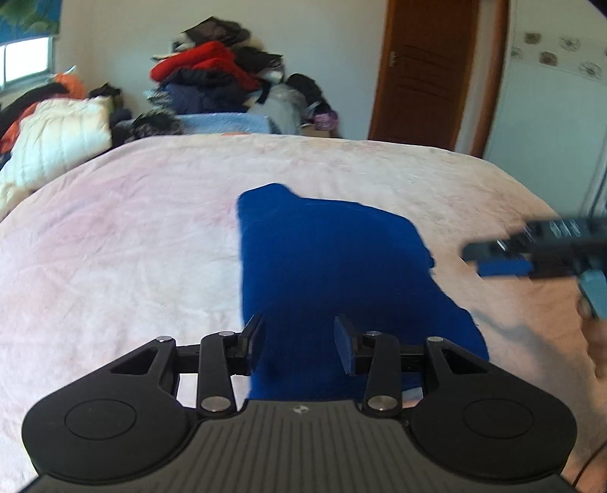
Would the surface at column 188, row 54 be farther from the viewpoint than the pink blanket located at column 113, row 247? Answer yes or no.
yes

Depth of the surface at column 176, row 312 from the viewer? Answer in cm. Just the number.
23.3

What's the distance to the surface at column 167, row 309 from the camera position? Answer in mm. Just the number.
235

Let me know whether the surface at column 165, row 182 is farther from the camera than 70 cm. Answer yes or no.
no

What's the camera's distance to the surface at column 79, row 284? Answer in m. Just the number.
0.236

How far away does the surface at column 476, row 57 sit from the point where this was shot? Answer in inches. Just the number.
67.4

